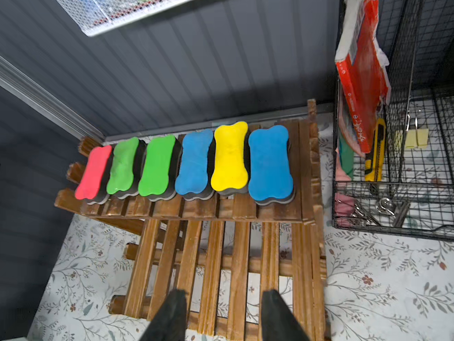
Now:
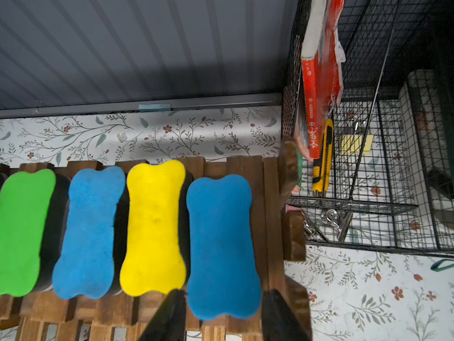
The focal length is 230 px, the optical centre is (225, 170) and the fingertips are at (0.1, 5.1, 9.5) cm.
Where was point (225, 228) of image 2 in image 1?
[271, 153]
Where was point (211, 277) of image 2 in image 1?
[262, 178]
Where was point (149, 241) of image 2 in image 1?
[227, 162]
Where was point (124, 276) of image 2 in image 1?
[213, 180]
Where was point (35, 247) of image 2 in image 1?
[166, 171]
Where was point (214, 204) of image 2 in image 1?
[265, 140]
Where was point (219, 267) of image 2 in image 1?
[268, 173]
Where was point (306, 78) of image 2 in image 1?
[342, 76]
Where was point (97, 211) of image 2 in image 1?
[198, 151]
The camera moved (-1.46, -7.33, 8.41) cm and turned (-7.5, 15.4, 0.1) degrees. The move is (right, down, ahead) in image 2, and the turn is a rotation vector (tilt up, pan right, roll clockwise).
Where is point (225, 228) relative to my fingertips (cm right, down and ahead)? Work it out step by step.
Same point in image 1: (271, 153)
Lens distortion: small
Corrected for the turn = (271, 153) rotated by (7.5, -15.4, -0.1) degrees = (209, 123)
Disparity in y = 123 - 228 = -105 px
Pixels from centre = 123 - 170 = -47 px
Depth = (focal length * move down - pixels from centre * move ahead) / disparity = (230 * (-7.33) - (-47) * 8.41) / (-105) = (-1685.9 - (-395.27)) / (-105) = -1290.63 / (-105) = 12.3 cm
Right of the camera ~ 0.0 cm
Down from the camera ~ 2.9 cm
From the fingertips = (right, down, depth) - fingertips = (0.0, 2.9, 12.3) - (0.1, 5.1, 9.5) = (-0.1, -2.2, 2.8) cm
Between the fingers? no
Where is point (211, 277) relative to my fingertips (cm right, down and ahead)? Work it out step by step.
Same point in image 1: (262, 178)
Lens distortion: small
Corrected for the turn = (262, 178) rotated by (7.5, -15.4, -0.1) degrees = (200, 148)
Disparity in y = 148 - 277 = -129 px
Pixels from centre = 148 - 170 = -22 px
Depth = (focal length * move down - pixels from centre * move ahead) / disparity = (230 * (-7.33) - (-22) * 8.41) / (-129) = (-1685.9 - (-185.02)) / (-129) = -1500.88 / (-129) = 11.6 cm
Right of the camera ~ -0.7 cm
Down from the camera ~ 5.0 cm
From the fingertips = (right, down, depth) - fingertips = (-0.7, 5.0, 11.6) - (0.1, 5.1, 9.5) = (-0.8, -0.1, 2.1) cm
Between the fingers? no
